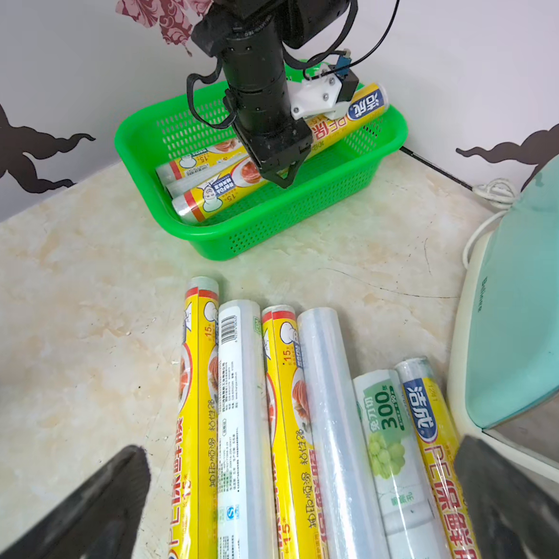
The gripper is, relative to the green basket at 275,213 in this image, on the right.
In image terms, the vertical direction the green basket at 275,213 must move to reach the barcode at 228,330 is down.
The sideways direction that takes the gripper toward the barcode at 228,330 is left.
